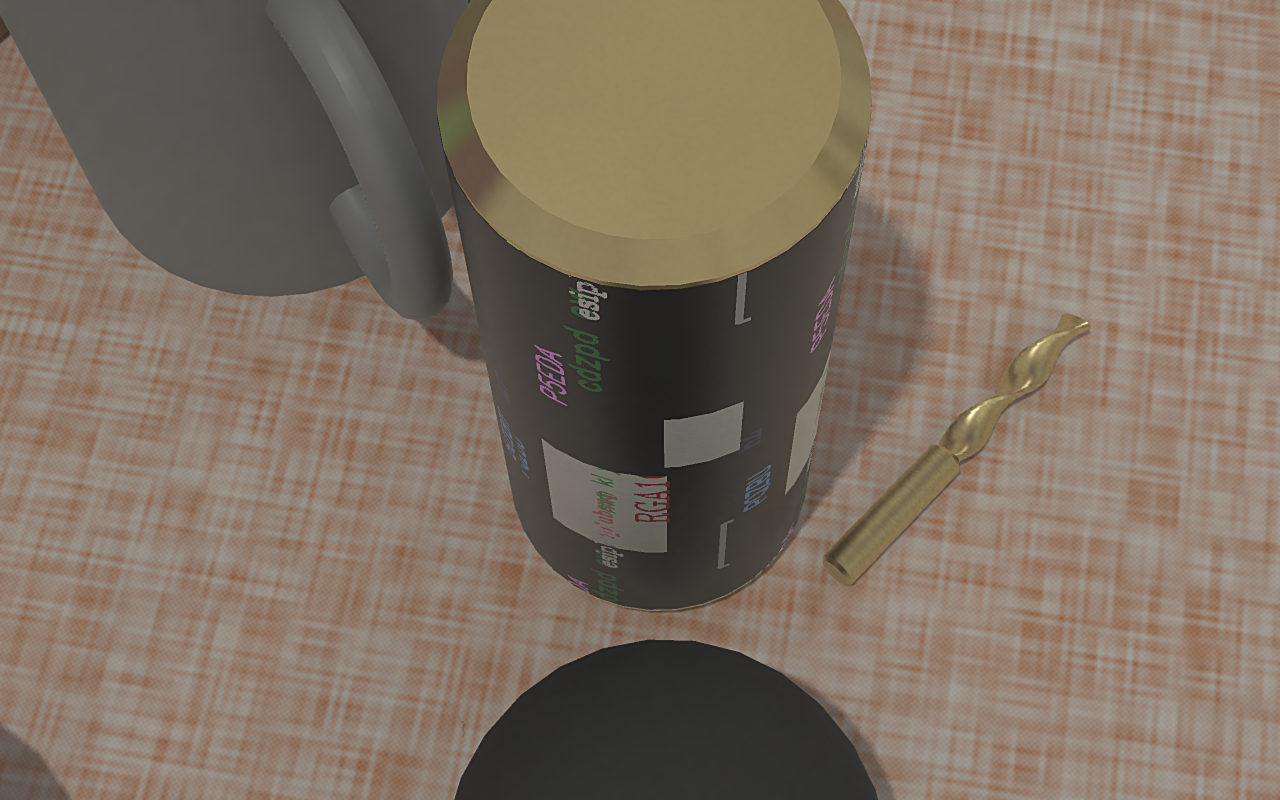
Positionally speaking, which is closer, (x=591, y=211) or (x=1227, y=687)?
(x=591, y=211)

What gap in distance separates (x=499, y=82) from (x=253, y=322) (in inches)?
5.88

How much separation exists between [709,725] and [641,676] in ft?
0.045

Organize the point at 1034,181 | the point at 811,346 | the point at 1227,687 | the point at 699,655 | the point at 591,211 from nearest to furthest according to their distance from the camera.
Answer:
the point at 591,211 < the point at 811,346 < the point at 699,655 < the point at 1227,687 < the point at 1034,181

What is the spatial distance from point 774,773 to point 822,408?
0.104 m

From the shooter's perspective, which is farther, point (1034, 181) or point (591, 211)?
point (1034, 181)

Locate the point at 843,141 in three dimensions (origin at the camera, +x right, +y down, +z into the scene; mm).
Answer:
(24, -31, 240)

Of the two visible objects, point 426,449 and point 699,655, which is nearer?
point 699,655

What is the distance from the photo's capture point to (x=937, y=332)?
1.233 ft

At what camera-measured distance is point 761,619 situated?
0.354 metres

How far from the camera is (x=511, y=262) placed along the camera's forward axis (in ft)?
0.799

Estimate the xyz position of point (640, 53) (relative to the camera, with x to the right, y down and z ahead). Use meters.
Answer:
(0.000, -0.042, 0.243)

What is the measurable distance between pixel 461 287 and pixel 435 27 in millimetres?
58

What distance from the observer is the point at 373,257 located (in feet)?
1.146

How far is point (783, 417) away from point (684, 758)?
0.050 m

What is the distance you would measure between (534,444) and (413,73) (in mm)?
78

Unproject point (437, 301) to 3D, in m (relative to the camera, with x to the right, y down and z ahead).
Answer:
(-0.033, -0.016, 0.325)

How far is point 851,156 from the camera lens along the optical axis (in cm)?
24.1

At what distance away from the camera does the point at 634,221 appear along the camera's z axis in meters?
0.234

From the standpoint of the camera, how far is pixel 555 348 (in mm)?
259

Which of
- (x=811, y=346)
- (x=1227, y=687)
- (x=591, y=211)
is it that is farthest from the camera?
(x=1227, y=687)

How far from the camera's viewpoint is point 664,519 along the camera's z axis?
308mm

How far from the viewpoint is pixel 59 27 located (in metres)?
0.305
